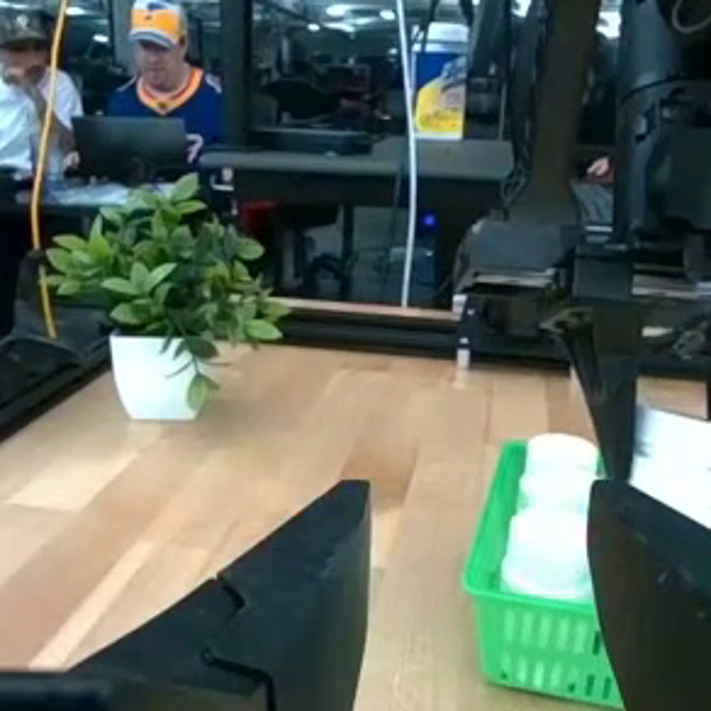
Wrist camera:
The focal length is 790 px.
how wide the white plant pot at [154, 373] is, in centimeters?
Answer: 5.9cm
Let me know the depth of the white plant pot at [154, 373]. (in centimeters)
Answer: 57.9cm
